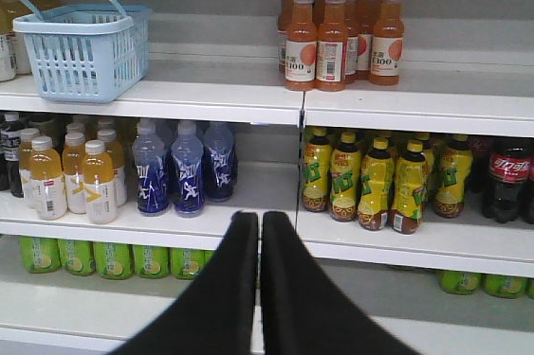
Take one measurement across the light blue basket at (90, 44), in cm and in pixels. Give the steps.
Physical span ≈ 25.3 cm
Edge pixels: (25, 41), (147, 47)
Span in pixels = √((147 - 25)² + (47 - 41)²) = 122 px
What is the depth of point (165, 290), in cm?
122.6
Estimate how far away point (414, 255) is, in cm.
88.5
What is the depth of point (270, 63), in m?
1.042
